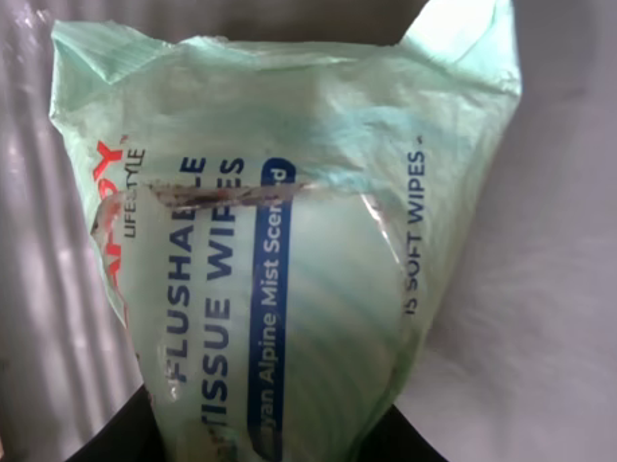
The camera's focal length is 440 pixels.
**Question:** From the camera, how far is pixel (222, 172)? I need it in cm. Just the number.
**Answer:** 6.1

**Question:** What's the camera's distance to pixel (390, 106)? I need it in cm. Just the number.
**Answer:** 6.7

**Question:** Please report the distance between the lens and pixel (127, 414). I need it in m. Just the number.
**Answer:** 0.065

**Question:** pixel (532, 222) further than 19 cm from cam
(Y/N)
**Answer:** N

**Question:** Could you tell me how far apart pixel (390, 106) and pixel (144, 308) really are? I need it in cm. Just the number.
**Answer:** 4.6

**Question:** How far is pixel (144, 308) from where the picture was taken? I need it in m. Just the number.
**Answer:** 0.059

